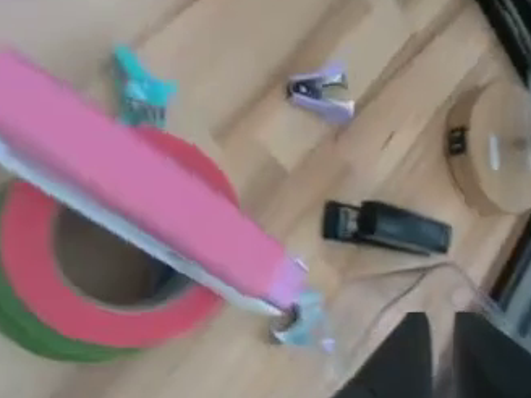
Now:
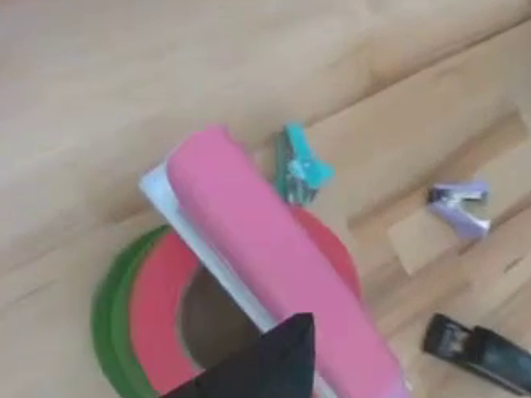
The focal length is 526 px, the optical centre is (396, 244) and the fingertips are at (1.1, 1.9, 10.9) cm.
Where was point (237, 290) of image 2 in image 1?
[104, 218]
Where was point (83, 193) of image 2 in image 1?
out of view
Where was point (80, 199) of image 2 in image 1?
out of view
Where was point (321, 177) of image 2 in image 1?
[165, 94]
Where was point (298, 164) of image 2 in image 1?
[136, 86]
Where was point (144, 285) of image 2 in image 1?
[9, 241]
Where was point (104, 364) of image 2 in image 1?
[1, 328]
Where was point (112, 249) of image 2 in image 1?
out of view
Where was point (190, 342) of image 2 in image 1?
[76, 280]
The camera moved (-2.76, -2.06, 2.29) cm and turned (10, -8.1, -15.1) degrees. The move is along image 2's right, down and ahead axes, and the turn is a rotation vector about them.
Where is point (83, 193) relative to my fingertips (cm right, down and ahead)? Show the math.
In image 1: out of view, so can't triangulate
Depth by eye ≈ 29.6 cm
Right of the camera ≈ -17.8 cm
Down from the camera ≈ -2.9 cm
Offset = (right, down, depth) - fingertips = (-17.8, -2.9, 29.6) - (1.1, 1.9, 10.9) = (-18.9, -4.8, 18.7) cm
Between the fingers? no
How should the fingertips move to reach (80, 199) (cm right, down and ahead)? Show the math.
In image 1: out of view, so can't triangulate
Depth by eye ≈ 29.5 cm
Right of the camera ≈ -17.9 cm
Down from the camera ≈ -2.5 cm
Offset = (right, down, depth) - fingertips = (-17.9, -2.5, 29.5) - (1.1, 1.9, 10.9) = (-19.0, -4.4, 18.6) cm
Between the fingers? no
